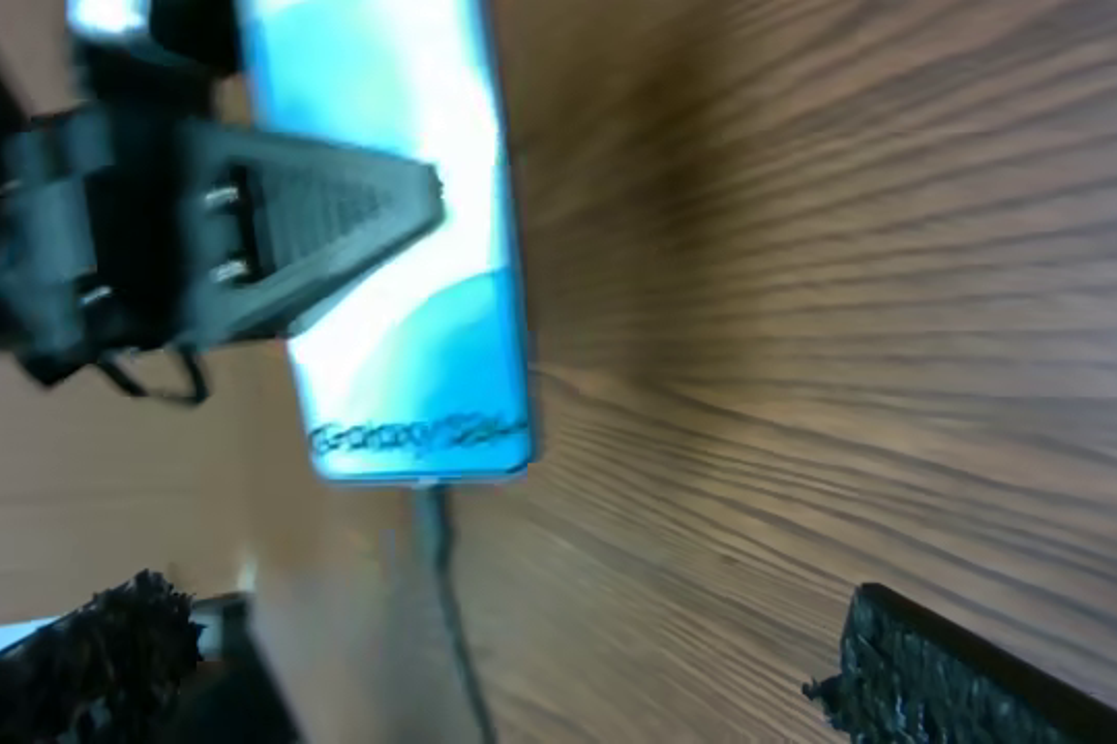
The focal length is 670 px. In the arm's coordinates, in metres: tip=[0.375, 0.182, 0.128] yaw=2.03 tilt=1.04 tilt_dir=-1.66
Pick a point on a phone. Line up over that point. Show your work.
Phone: pixel (373, 75)
Going straight down, the gripper lands at: (964, 517)
Error right in the image ~ -0.081 m
Error up in the image ~ 0.113 m
Image right, in the arm's axes = (cos(yaw), sin(yaw)) = (cos(2.03), sin(2.03)) = (-0.443, 0.896)
Image up, in the arm's axes = (-sin(yaw), cos(yaw)) = (-0.896, -0.443)
Move = error right * image right + error up * image up = -0.081 * (-0.443, 0.896) + 0.113 * (-0.896, -0.443) = (-0.065, -0.123) m
Goal = tip + move = (0.375, 0.182) + (-0.065, -0.123) = (0.310, 0.059) m
Distance to move = sqrt((-0.065)**2 + (-0.123)**2) = 0.139 m
Lined up already (within 0.02 m)? 0.139 >= 0.02, so no
